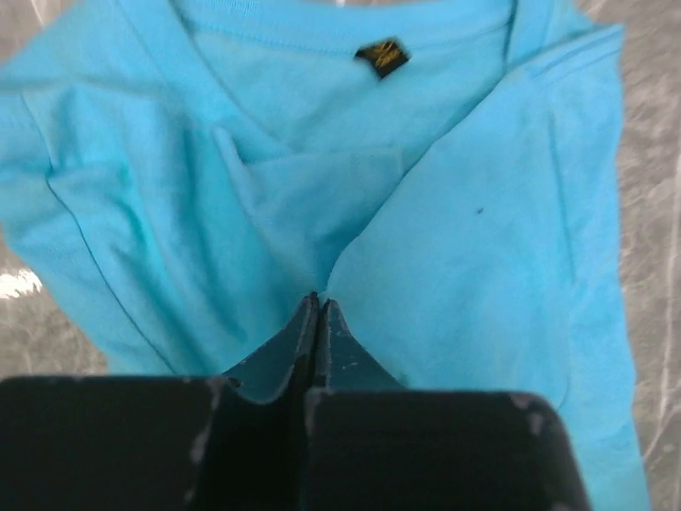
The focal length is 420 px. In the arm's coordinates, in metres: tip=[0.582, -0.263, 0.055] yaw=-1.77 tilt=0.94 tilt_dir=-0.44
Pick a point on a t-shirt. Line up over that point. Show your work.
T-shirt: at (209, 165)
Going straight down, the gripper lands at: (308, 302)
Offset right in the image ~ -0.039 m
Offset up in the image ~ 0.053 m
Image right, in the arm's axes = (cos(yaw), sin(yaw)) = (cos(-1.77), sin(-1.77)) = (-0.198, -0.980)
Image up, in the arm's axes = (-sin(yaw), cos(yaw)) = (0.980, -0.198)
Move = offset right * image right + offset up * image up = -0.039 * (-0.198, -0.980) + 0.053 * (0.980, -0.198) = (0.060, 0.028) m
Target = tip + move = (0.582, -0.263) + (0.060, 0.028) = (0.642, -0.235) m
Length of the move = sqrt(0.060**2 + 0.028**2) = 0.066 m
Already lined up (within 0.02 m)? 0.066 >= 0.02, so no
